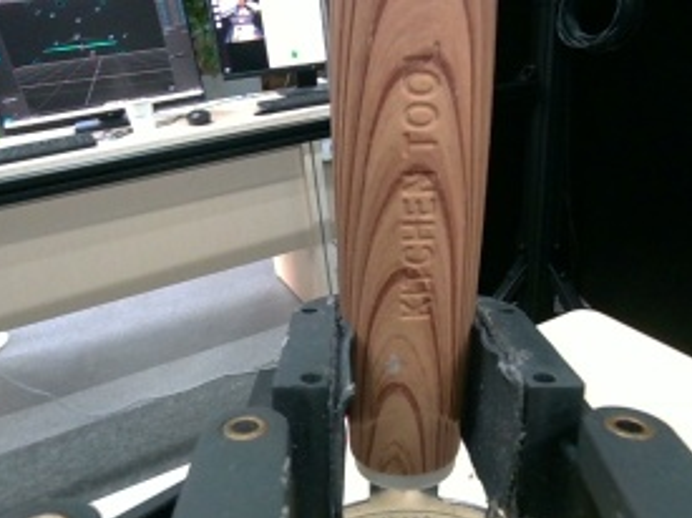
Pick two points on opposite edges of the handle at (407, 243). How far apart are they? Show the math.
Actual size ≈ 2.4 cm
Endpoints: (338, 243), (481, 243)
Size in the image = 481 - 338 = 143 px
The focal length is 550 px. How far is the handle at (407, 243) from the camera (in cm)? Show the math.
Depth = focal length · actual size / size in the image = 550 · 2.4 / 143 = 9.2 cm
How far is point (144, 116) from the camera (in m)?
1.641
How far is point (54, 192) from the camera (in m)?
1.174
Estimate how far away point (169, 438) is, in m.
1.777
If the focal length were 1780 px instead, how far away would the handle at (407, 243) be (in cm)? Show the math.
Depth = focal length · actual size / size in the image = 1780 · 2.4 / 143 = 29.9 cm
